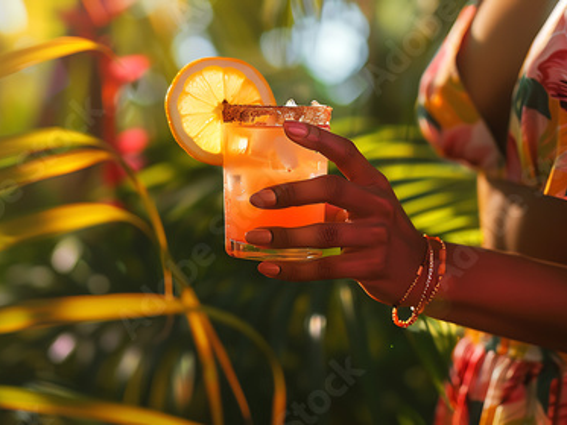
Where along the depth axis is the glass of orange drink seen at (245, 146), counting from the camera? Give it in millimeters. Approximately 576 millimeters
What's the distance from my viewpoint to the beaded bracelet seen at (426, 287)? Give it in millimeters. Approximately 497 millimeters
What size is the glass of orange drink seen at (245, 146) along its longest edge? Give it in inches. Approximately 5.5 inches
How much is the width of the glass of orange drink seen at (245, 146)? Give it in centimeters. Approximately 8.4 centimeters
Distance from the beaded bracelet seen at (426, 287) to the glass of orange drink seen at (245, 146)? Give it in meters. Approximately 0.146 meters
